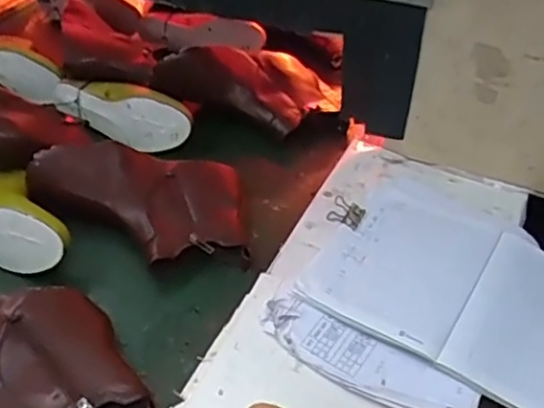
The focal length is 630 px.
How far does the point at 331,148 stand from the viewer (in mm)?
875

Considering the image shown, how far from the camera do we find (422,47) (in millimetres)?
720

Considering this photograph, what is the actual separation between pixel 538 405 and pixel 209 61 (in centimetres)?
58.7

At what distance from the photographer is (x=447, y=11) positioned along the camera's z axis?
69.1cm

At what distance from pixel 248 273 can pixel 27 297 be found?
0.779 ft

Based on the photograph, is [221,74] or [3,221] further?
[221,74]

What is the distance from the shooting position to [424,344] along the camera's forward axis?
1.908ft

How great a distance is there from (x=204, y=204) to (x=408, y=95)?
0.28 meters

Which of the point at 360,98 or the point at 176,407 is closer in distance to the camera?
the point at 176,407

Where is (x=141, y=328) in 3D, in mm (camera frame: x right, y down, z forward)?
(-137, 130, 654)

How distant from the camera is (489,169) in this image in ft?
2.56

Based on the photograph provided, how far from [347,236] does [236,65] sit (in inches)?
13.57

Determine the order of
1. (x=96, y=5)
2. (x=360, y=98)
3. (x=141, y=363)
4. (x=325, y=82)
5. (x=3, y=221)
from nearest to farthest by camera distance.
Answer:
(x=141, y=363) < (x=3, y=221) < (x=360, y=98) < (x=325, y=82) < (x=96, y=5)

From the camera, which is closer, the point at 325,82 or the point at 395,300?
the point at 395,300

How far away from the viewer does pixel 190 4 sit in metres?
0.83

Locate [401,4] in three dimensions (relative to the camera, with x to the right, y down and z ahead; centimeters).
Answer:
(14.4, -22.2, 69.7)

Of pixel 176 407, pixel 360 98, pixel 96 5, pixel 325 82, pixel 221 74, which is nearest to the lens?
pixel 176 407

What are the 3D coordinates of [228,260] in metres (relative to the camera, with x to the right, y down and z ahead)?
(-0.050, 0.065, 0.717)

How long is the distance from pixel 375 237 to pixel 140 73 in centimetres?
41.7

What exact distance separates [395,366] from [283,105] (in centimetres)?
43.7

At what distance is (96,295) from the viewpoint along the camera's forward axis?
0.69 m

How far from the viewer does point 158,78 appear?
87.3 centimetres

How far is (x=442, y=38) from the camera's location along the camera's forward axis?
0.72 meters
